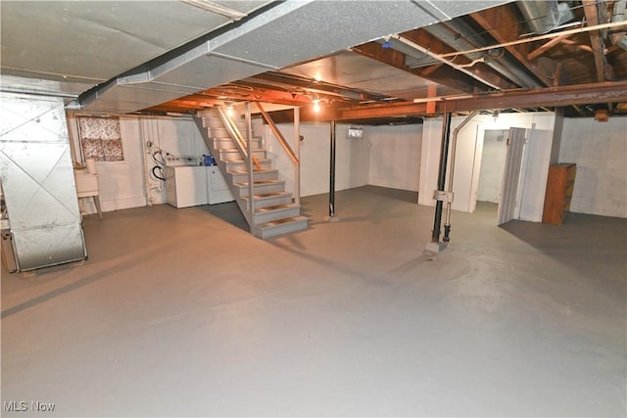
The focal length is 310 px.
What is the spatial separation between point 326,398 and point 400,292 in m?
1.41

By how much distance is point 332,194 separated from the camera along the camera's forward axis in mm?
5434

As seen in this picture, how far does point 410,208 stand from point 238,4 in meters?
5.85

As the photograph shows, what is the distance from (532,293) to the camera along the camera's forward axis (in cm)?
286

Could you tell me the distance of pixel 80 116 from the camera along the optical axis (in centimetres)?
542

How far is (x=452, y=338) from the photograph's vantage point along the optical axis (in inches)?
87.0

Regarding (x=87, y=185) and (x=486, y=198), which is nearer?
(x=87, y=185)

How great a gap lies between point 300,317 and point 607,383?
195 centimetres

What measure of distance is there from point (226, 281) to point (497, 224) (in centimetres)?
450

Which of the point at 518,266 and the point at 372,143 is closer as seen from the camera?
the point at 518,266

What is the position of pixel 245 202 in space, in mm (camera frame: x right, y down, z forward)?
(-1029, -104, 4645)

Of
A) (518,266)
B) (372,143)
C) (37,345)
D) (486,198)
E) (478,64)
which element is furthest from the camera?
(372,143)

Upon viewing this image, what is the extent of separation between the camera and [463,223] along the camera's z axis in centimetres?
524

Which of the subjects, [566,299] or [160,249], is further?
[160,249]

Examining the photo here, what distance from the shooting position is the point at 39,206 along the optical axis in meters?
3.11

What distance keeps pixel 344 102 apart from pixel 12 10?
152 inches

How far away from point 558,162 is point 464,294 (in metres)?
5.07

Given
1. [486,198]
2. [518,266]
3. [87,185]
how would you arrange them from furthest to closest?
1. [486,198]
2. [87,185]
3. [518,266]

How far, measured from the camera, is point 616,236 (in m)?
4.60

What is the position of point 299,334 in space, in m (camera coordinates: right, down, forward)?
(-0.10, 0.91, 2.24)

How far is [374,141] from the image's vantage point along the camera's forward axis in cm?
909

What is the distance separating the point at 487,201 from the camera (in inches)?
278

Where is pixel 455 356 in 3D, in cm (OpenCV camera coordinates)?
(93, 98, 203)
